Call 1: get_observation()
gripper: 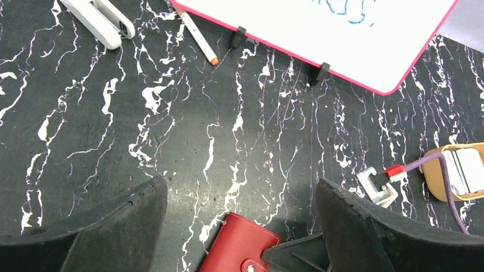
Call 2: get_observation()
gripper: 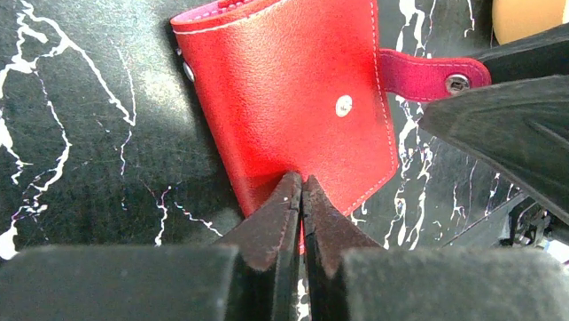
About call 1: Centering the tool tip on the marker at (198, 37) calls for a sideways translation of 6.9 cm left.
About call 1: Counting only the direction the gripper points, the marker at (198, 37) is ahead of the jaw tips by 30.9 cm.
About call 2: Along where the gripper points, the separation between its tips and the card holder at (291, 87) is 1.4 cm.
